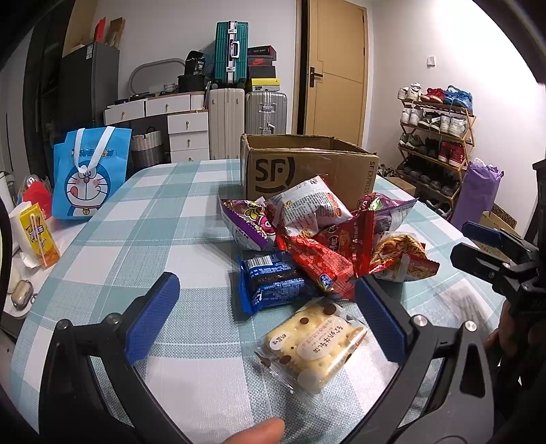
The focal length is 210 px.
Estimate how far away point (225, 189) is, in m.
0.503
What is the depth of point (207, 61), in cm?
189.2
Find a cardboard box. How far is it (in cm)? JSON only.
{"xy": [401, 182], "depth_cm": 185.1}
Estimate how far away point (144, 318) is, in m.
0.066
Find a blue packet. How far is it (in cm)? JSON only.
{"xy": [272, 281], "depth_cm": 20.0}
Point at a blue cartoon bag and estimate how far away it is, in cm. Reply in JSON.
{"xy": [89, 164], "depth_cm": 46.4}
